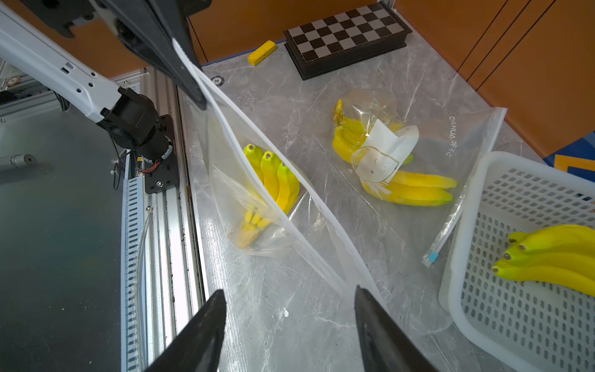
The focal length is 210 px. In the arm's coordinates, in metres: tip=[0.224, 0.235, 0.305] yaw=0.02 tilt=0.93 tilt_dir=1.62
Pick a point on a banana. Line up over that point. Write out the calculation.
Banana: at (536, 272)
Spot straight below the gripper: (300, 297)
Gap right in the image ≈ 0.351 m
Gap up in the image ≈ 0.033 m
Image right, in the arm's axes = (cos(yaw), sin(yaw)) = (cos(0.02), sin(0.02)) = (1.000, 0.020)
Image up, in the arm's axes = (-sin(yaw), cos(yaw)) = (-0.020, 1.000)
Move = gap right × image right + gap up × image up = 0.351 × (1.000, 0.020) + 0.033 × (-0.020, 1.000) = (0.350, 0.040) m
New position = tip + move = (0.224, 0.235) + (0.350, 0.040) = (0.574, 0.275) m
Length of the move = √(0.350² + 0.040²) = 0.352 m
Lined up already (within 0.02 m)? 0.352 ≥ 0.02, so no
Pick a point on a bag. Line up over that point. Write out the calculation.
Bag: at (414, 188)
Spot straight below the gripper: (300, 297)
Gap right in the image ≈ 0.213 m
Gap up in the image ≈ 0.169 m
Image right, in the arm's axes = (cos(yaw), sin(yaw)) = (cos(0.02), sin(0.02)) = (1.000, 0.020)
Image up, in the arm's axes = (-sin(yaw), cos(yaw)) = (-0.020, 1.000)
Move = gap right × image right + gap up × image up = 0.213 × (1.000, 0.020) + 0.169 × (-0.020, 1.000) = (0.210, 0.173) m
New position = tip + move = (0.224, 0.235) + (0.210, 0.173) = (0.434, 0.408) m
Length of the move = √(0.210² + 0.173²) = 0.272 m
Lined up already (within 0.02 m)? 0.272 ≥ 0.02, so no
